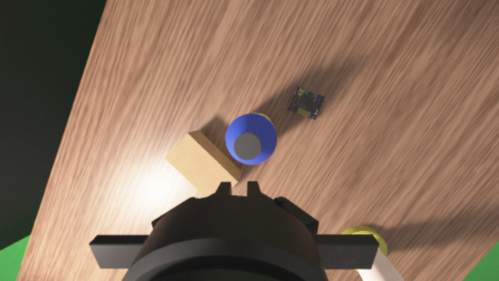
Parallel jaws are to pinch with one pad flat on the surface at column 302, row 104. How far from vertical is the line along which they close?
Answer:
0 deg
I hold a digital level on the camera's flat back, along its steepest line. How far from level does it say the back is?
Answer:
11 deg
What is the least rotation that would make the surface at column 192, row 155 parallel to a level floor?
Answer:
0 deg
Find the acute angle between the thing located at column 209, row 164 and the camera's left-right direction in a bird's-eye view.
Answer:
44 deg
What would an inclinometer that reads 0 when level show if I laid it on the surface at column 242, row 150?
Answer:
0 deg
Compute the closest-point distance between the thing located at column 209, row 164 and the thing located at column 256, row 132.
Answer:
47 millimeters
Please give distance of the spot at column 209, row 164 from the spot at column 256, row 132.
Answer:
147 millimeters
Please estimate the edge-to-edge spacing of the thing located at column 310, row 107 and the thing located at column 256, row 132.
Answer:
36 millimeters
